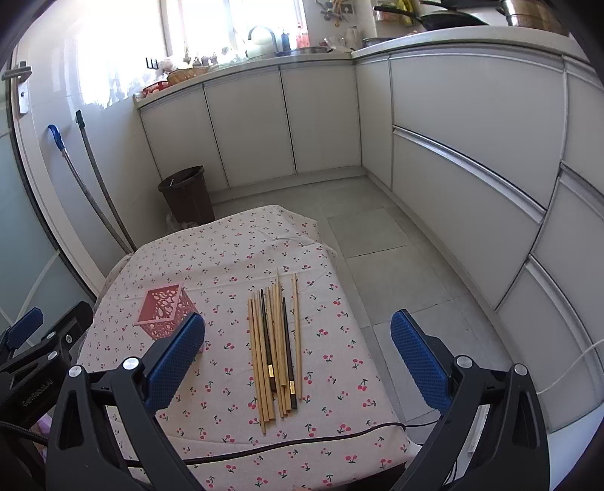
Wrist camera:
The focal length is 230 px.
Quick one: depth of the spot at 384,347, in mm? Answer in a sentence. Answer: The range from the camera to the spot at 384,347 is 560 mm.
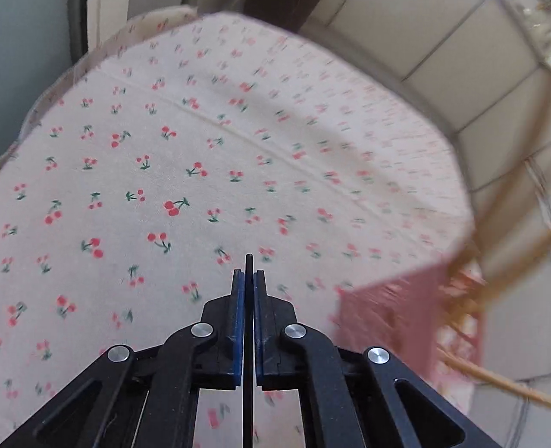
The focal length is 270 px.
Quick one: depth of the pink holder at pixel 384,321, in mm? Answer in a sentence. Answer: The range from the camera to the pink holder at pixel 384,321 is 159 mm.
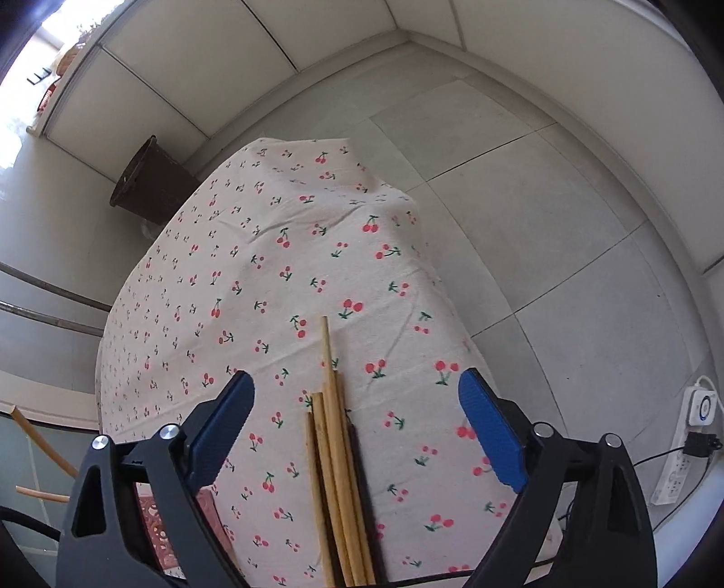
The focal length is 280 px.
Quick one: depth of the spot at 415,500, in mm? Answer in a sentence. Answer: The range from the camera to the spot at 415,500 is 134 mm.
